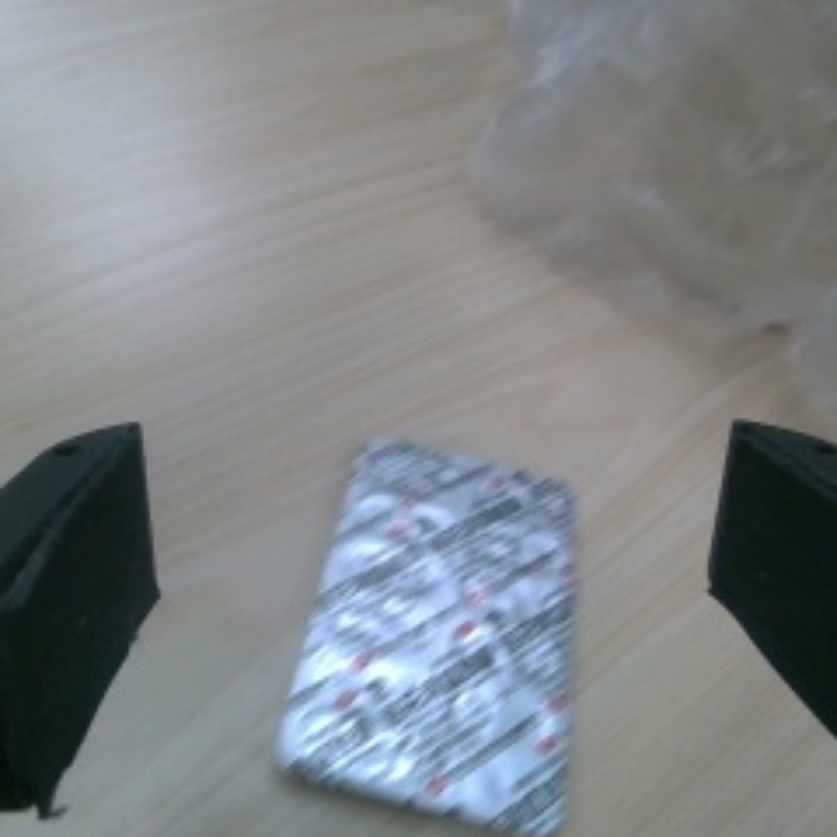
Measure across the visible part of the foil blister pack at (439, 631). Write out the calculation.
True span ≈ 5.7 cm
Edges: (320, 602), (570, 664)
Span in pixels = √((570 − 320)² + (664 − 602)²) = 258 px
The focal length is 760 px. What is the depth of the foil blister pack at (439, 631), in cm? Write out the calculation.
Distance = focal length × true span ÷ span in pixels = 760 × 5.7 ÷ 258 = 16.8 cm
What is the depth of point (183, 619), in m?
0.17
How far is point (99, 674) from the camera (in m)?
0.08
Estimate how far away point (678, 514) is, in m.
0.20
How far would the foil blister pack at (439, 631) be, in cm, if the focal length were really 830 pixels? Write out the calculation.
Distance = focal length × true span ÷ span in pixels = 830 × 5.7 ÷ 258 = 18.3 cm
